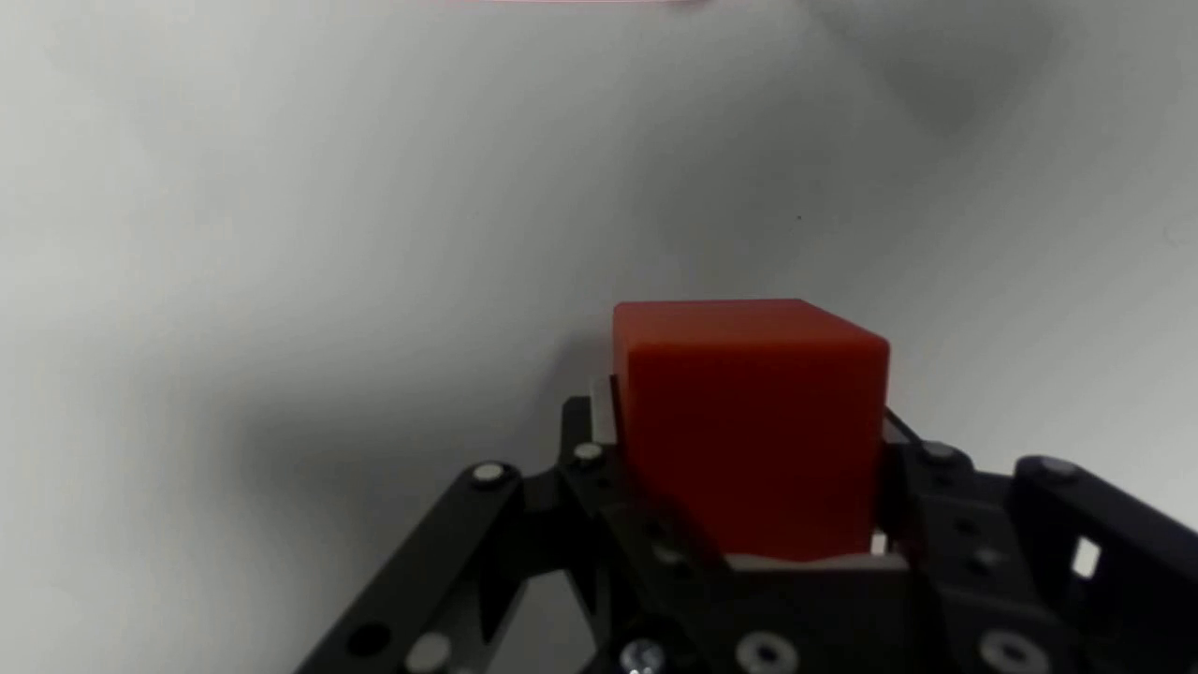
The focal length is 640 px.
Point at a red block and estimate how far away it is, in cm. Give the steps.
Pixel: (751, 377)
Edge pixels: (621, 430), (880, 430)
Apparent size = 880 − 621 = 259 px
Physical size ≈ 5.3 cm
Distance = focal length × physical size ÷ apparent size = 640 × 5.3 ÷ 259 = 13.1 cm
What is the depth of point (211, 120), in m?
0.209
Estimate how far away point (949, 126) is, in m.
0.207
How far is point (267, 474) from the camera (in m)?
0.230
